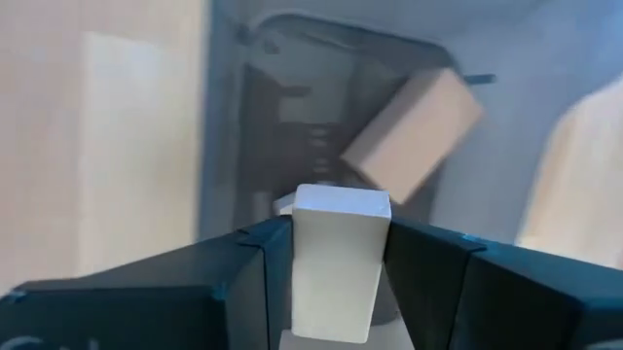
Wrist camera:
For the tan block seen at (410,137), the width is 3.9 cm.
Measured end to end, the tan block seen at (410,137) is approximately 6.4 cm.
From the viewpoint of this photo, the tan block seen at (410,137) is 14.6 cm away.
